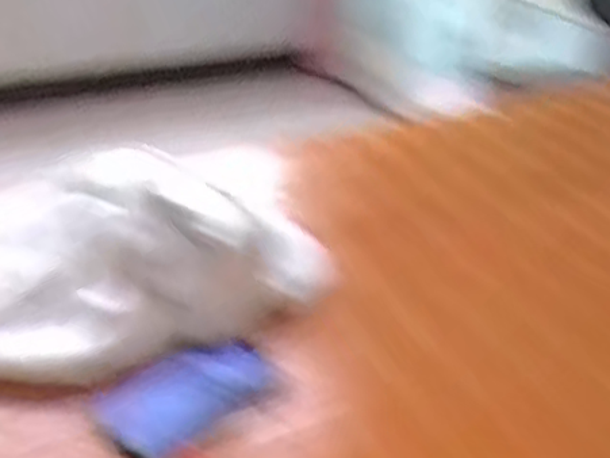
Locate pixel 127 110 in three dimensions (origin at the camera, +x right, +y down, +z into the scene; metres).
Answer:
(-0.500, -0.334, 2.117)

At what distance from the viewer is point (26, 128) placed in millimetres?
2134

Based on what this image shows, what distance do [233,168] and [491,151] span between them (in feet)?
1.502

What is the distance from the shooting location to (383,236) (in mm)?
989

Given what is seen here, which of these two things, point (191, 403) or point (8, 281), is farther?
point (8, 281)

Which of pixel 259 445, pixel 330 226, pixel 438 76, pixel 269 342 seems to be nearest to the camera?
pixel 259 445

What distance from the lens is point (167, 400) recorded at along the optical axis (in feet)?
2.179

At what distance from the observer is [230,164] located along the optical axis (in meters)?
1.299

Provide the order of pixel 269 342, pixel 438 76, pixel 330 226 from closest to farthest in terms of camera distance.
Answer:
pixel 269 342 → pixel 330 226 → pixel 438 76

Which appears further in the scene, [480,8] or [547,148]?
[480,8]

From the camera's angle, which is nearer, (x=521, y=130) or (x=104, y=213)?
(x=104, y=213)

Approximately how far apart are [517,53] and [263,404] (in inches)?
63.54

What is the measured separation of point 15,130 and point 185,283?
5.359ft

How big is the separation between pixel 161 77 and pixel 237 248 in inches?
63.35

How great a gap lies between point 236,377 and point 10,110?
1.781m

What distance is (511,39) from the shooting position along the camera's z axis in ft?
6.652

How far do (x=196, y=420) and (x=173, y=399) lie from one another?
1.11 inches

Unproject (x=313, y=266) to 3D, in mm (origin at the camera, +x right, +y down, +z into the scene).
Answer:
(10, 44, 892)

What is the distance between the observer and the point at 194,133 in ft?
7.564

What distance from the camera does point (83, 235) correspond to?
79.7 centimetres

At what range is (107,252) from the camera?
2.551 ft

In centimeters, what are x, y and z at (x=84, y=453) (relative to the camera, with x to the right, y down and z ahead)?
(-18.7, 19.0, 63.6)

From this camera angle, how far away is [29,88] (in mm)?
2217
